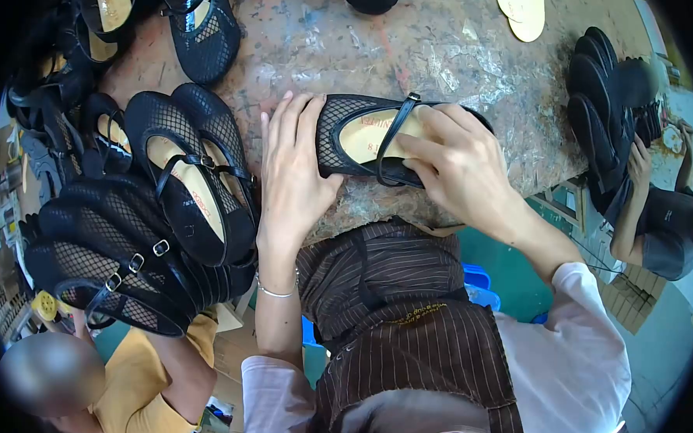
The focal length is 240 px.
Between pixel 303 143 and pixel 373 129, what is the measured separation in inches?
3.35

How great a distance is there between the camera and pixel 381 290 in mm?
335

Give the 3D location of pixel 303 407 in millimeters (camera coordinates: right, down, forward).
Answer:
(-46, 203, 192)

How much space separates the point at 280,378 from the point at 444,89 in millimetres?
391

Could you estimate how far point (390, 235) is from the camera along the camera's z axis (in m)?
0.398

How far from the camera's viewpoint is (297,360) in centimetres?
32.1

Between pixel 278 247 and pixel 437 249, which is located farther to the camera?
pixel 437 249

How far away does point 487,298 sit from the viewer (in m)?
0.971

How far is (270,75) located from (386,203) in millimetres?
221

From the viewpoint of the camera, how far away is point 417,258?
37.5 cm

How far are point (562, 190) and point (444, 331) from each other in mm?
1482

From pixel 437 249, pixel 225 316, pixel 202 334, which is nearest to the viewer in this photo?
pixel 437 249

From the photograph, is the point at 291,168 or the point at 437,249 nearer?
the point at 291,168

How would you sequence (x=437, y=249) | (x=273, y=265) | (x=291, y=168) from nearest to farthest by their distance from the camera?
1. (x=291, y=168)
2. (x=273, y=265)
3. (x=437, y=249)

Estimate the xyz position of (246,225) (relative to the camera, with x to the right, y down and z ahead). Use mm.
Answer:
(-111, 10, 251)

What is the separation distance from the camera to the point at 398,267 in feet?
1.172

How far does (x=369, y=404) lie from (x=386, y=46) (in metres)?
0.368

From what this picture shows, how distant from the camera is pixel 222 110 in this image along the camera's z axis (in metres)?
0.231

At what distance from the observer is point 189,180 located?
0.800 feet

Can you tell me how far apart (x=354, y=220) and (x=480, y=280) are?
1.053 meters

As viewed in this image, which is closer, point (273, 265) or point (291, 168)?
point (291, 168)

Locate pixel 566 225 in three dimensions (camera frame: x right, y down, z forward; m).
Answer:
(1.516, 0.063, 1.125)

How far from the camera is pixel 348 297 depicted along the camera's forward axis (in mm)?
366
